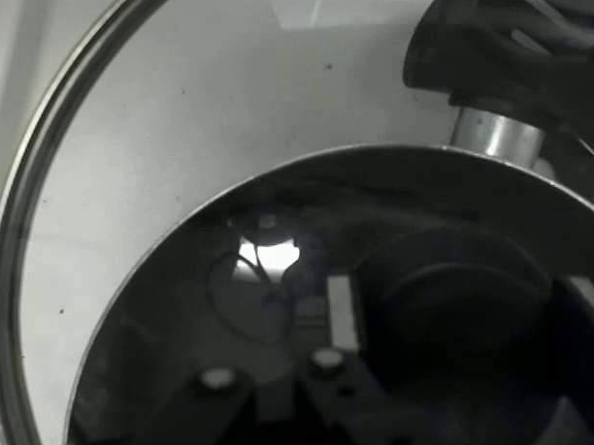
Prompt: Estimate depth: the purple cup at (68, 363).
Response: not found

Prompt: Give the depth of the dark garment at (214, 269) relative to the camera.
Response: no dark garment visible

